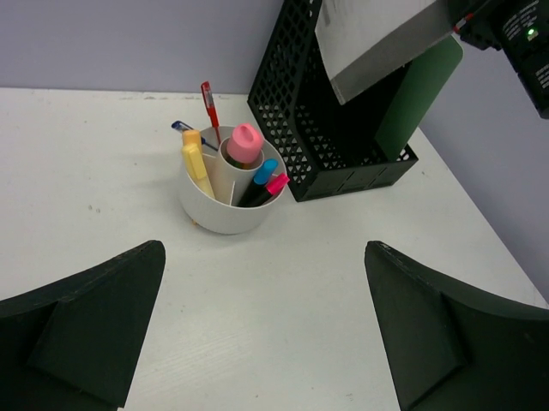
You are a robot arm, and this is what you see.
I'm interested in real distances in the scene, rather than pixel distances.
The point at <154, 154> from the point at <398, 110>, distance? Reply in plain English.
Roughly 42.0 cm.

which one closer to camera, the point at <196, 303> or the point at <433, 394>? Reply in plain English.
It's the point at <433, 394>.

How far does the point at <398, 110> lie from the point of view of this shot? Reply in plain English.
It's about 58.2 cm away.

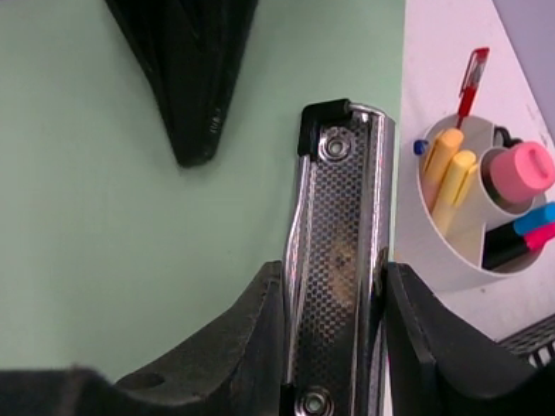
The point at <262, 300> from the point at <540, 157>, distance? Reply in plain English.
Roughly 35.7 cm.

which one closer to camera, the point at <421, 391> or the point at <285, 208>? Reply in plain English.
It's the point at <421, 391>.

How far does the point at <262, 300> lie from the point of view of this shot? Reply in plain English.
It's about 11.5 cm away.

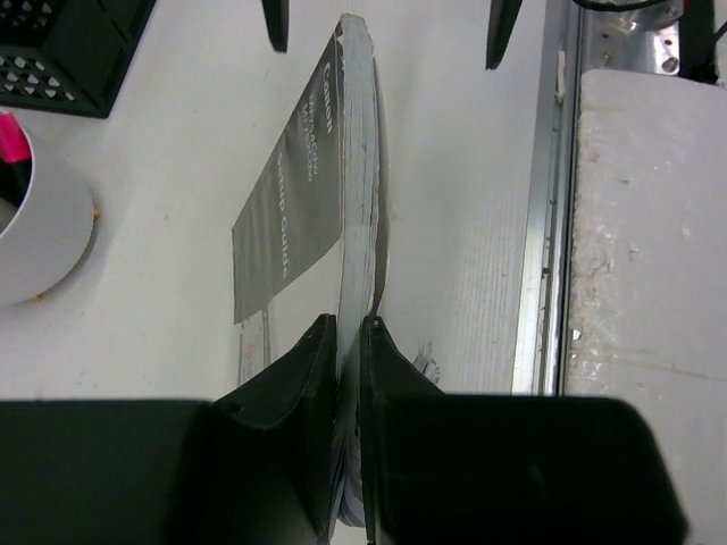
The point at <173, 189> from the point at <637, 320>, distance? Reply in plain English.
Roughly 42.3 cm.

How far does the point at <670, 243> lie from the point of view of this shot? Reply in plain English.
It's about 37.5 cm away.

